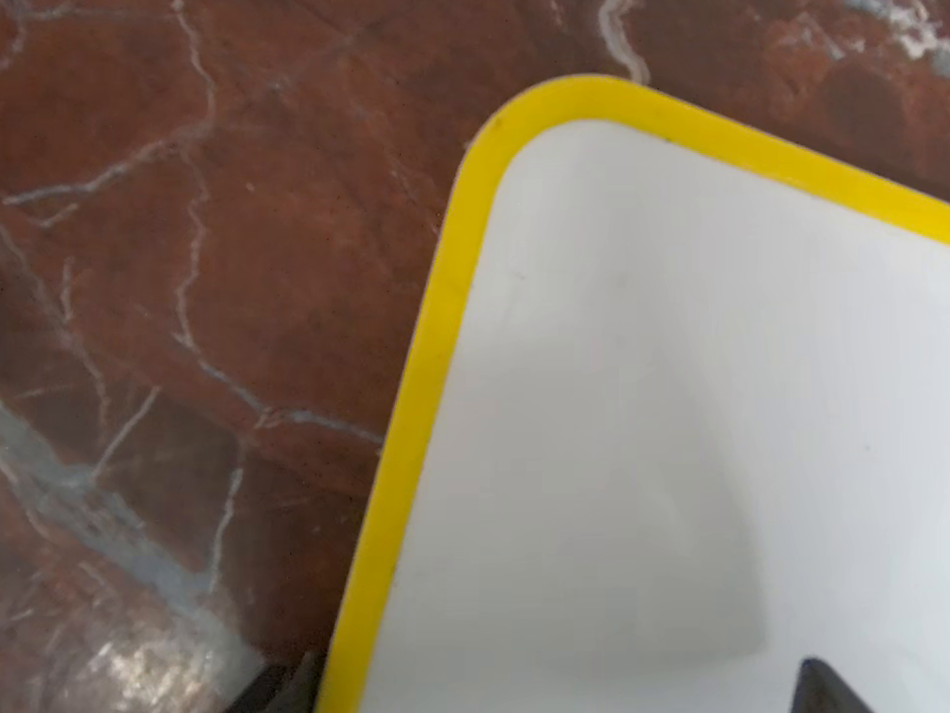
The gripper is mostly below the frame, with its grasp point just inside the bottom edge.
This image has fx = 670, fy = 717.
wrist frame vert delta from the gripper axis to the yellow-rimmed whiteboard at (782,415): Up 28 millimetres.
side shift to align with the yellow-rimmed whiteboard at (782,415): Right 39 millimetres.
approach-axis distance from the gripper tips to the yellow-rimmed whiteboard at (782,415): 26 millimetres.
